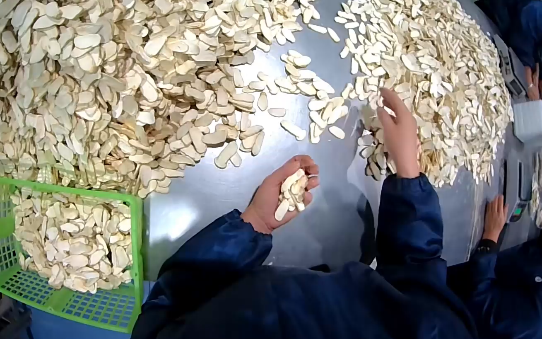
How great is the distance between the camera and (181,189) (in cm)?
39.8

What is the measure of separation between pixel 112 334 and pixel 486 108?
911 mm

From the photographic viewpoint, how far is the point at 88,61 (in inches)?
8.42

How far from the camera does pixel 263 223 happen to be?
0.379 meters

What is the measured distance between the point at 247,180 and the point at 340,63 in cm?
30.1

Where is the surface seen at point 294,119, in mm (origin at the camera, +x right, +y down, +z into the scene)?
(43, -89, 446)

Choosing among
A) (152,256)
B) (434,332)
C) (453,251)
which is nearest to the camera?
(434,332)

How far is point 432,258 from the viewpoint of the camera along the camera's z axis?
0.346 m

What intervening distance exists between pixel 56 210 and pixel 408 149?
0.575 m

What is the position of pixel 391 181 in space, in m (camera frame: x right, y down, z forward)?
(0.196, 0.019, 0.383)

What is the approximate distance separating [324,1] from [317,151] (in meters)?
0.348

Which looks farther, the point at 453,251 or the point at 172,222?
the point at 453,251

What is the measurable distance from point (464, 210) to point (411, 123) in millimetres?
435

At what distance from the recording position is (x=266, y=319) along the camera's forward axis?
0.223m

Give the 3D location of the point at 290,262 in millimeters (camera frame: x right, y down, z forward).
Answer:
(35, 168, 439)

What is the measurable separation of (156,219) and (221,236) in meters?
0.121

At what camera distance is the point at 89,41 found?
20.5 cm

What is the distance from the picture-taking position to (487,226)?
0.589 meters

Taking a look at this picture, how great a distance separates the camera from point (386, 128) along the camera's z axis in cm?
38.0

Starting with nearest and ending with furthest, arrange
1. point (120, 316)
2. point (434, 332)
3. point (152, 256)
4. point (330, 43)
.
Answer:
1. point (434, 332)
2. point (120, 316)
3. point (152, 256)
4. point (330, 43)

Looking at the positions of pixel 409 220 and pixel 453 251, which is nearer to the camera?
pixel 409 220

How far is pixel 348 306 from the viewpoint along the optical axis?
0.236 metres

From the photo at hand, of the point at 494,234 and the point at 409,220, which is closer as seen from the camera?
the point at 409,220
